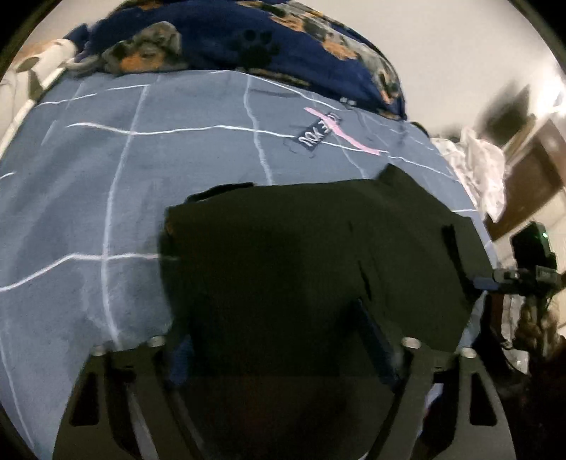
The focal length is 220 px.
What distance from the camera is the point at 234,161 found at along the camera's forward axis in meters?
0.170

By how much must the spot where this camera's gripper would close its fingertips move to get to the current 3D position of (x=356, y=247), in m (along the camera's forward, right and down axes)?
(0.010, 0.049, -0.029)

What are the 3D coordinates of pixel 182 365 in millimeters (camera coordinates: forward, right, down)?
(67, -39, 48)

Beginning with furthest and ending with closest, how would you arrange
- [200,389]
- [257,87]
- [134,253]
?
1. [257,87]
2. [134,253]
3. [200,389]

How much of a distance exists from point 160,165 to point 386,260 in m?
0.189

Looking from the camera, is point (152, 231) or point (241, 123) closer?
point (152, 231)

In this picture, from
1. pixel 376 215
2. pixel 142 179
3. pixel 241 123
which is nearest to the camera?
pixel 142 179

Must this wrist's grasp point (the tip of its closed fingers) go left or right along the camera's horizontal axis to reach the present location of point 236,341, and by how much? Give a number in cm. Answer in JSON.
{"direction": "left", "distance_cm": 2.1}

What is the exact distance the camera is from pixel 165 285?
0.101 m

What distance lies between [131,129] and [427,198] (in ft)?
1.252

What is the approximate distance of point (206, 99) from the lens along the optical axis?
0.190 m

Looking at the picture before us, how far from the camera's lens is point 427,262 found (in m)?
0.194

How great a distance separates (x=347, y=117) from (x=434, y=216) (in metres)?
0.220

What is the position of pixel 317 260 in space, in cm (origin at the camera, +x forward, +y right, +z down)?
(12.0, 1.9, 1.1)

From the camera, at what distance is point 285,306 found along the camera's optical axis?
0.103m

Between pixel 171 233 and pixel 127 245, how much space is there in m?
0.036

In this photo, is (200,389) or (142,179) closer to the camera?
(200,389)

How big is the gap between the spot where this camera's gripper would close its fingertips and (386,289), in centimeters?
7.8

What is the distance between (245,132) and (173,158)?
0.263 feet

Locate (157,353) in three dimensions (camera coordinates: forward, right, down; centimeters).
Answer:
(6.3, -4.7, 4.3)

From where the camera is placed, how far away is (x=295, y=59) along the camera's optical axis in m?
0.255

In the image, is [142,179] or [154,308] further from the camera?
[142,179]

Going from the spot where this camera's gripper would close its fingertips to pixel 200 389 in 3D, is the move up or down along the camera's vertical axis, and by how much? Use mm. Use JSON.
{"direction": "down", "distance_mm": 31}

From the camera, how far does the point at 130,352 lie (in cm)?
6.0

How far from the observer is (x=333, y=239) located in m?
0.132

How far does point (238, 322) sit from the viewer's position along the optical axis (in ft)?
0.303

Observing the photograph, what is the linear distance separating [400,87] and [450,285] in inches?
19.82
